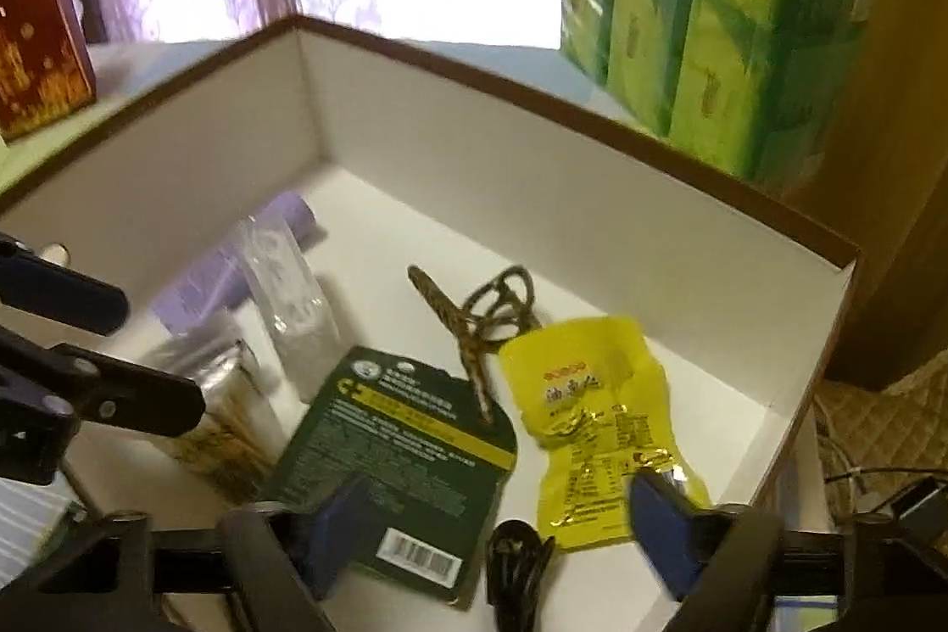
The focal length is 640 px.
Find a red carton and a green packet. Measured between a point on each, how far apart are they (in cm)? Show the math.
Red carton: at (25, 54), depth ~ 40.8 cm
Green packet: at (405, 452), depth ~ 26.1 cm
Offset in the image plane ~ 47.9 cm
Depth offset = 40.8 - 26.1 = 14.7 cm
Straight-line distance = sqrt(offset in the image plane**2 + depth offset**2) = sqrt(47.9**2 + 14.7**2) = 50.1 cm
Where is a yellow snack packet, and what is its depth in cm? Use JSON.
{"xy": [585, 419], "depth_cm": 27.8}
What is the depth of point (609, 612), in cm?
24.1
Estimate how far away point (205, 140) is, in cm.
33.3
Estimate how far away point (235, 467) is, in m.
0.237
